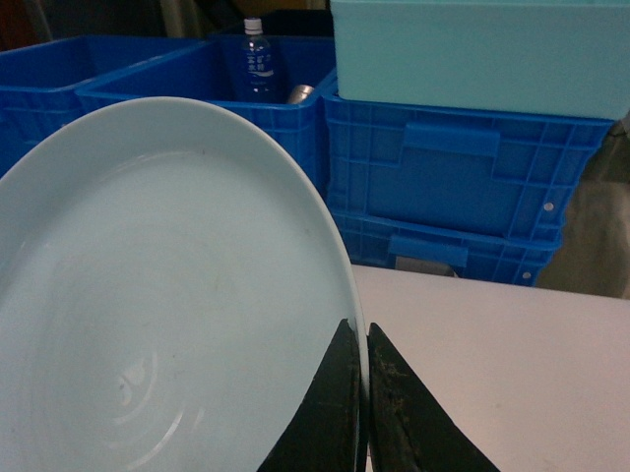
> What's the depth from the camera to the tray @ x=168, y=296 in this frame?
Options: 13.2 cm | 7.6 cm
13.2 cm
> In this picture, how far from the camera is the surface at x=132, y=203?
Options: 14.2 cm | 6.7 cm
14.2 cm
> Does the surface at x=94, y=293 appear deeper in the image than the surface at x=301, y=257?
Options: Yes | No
Yes
